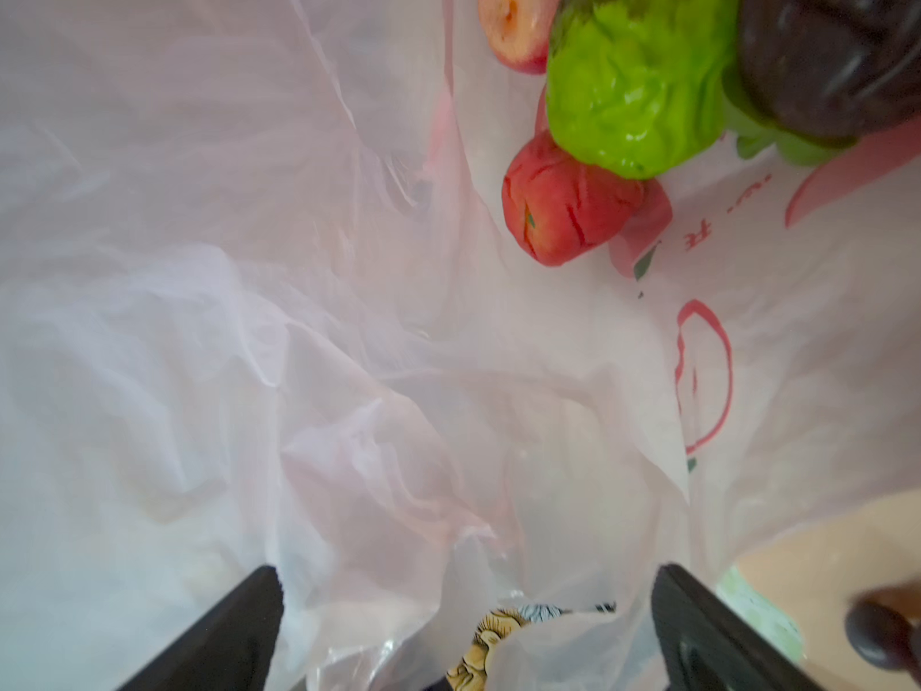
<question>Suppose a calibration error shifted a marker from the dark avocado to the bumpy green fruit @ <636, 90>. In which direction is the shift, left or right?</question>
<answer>Left</answer>
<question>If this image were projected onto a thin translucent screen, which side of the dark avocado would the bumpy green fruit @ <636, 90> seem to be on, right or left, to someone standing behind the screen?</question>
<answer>Right</answer>
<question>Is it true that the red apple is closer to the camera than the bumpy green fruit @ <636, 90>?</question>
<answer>No</answer>
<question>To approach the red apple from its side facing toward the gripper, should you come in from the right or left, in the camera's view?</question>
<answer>Left</answer>
